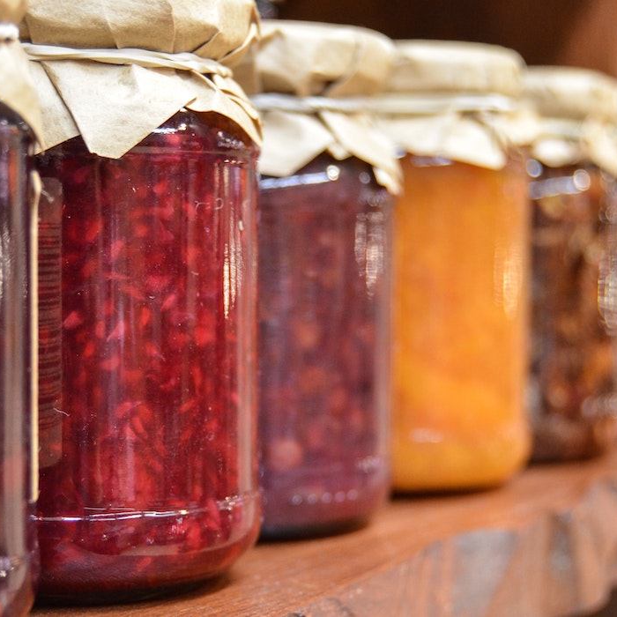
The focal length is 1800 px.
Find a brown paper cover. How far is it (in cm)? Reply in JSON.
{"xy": [320, 95], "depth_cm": 52.2}
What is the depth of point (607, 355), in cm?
66.9
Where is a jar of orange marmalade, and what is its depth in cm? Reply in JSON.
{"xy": [457, 267], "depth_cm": 58.8}
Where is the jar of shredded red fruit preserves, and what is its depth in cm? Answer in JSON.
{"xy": [323, 278], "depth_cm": 51.5}
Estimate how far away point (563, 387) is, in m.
0.654
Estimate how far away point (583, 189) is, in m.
0.659
